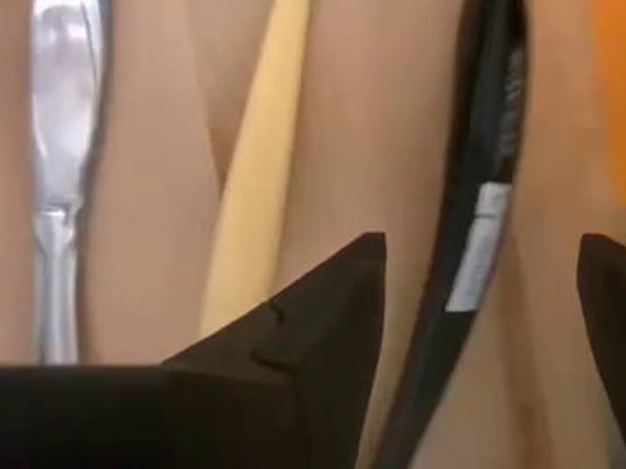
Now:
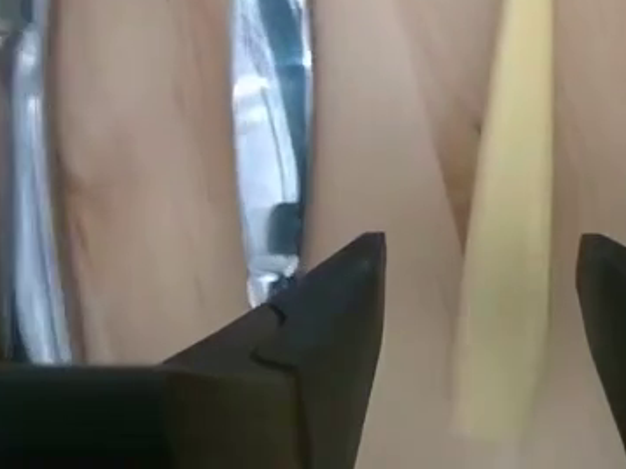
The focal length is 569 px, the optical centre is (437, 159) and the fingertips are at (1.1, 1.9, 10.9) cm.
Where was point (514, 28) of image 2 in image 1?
[275, 39]
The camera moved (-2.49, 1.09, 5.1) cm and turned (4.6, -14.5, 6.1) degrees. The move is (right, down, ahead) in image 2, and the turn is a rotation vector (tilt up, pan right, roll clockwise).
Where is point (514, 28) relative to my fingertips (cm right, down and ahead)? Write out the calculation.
In image 1: (275, 39)
Lens distortion: small
With the camera's turn undone = (275, 39) rotated by (-4.6, 14.5, -6.1) degrees = (415, 99)
Disparity in x = 415 - 514 = -99 px
Pixels from centre = 415 - 437 = -22 px
Depth = (focal length * move right - pixels from centre * move ahead) / disparity = (569 * (-2.49) - (-22) * 5.1) / (-99) = (-1416.81 - (-112.2)) / (-99) = -1304.61 / (-99) = 13.2 cm
Right of the camera = (x - centre x) * depth / focal length = (514 - 437) * 13.2 / 569 = 1.8 cm
Down from the camera = (y - centre y) * depth / focal length = (28 - 159) * 13.2 / 569 = -3.0 cm
From the fingertips = (right, down, depth) - fingertips = (1.8, -3.0, 13.2) - (1.1, 1.9, 10.9) = (0.7, -4.9, 2.3) cm
Would the fingertips close on that exact spot? no
